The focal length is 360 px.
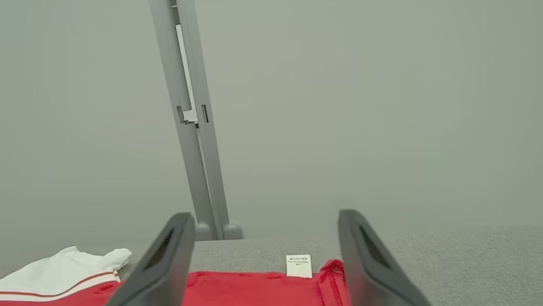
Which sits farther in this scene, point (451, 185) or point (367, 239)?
point (451, 185)

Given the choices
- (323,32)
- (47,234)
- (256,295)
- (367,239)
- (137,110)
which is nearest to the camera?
(367,239)

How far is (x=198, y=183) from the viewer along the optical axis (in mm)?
781

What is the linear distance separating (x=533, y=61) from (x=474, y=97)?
112 mm

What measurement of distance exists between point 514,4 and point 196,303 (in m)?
0.70

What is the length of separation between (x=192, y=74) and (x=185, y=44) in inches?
2.21

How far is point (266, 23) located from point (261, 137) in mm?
210

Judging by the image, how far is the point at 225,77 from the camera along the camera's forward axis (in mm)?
704

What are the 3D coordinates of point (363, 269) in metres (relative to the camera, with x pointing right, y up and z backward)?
(0.022, -0.028, -0.086)

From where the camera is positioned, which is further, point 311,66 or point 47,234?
point 47,234

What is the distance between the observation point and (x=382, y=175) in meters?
0.74

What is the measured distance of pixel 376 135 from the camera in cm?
72.0

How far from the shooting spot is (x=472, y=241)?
42.5 cm

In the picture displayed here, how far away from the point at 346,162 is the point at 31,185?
710 millimetres

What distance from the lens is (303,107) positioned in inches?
28.02

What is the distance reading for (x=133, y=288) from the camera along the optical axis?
7.6 cm

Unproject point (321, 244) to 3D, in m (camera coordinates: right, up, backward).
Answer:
(0.062, -0.114, -0.442)

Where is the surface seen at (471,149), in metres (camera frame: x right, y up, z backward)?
(0.389, 0.005, -0.720)

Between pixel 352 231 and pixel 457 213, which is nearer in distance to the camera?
pixel 352 231

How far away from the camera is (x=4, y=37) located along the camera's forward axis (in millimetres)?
708

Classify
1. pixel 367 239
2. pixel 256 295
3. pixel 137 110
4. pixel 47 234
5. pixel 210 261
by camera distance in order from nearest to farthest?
pixel 367 239, pixel 256 295, pixel 210 261, pixel 137 110, pixel 47 234

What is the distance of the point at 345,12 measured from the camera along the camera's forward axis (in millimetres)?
664

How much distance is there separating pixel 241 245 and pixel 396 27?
474mm
